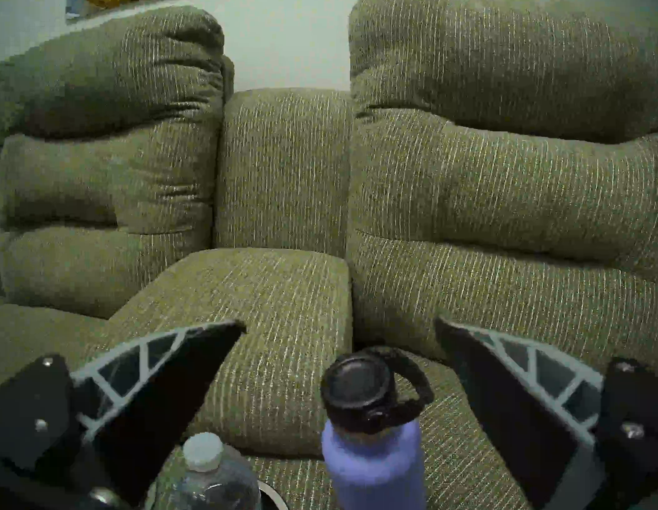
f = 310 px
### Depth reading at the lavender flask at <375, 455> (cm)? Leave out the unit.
18.3

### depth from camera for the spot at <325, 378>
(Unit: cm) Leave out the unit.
19.6

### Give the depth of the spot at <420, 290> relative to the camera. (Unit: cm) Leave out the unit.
51.1

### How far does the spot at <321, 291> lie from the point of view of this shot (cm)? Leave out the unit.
43.2

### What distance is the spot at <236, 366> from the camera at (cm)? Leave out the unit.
30.1

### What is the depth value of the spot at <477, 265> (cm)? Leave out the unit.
48.4

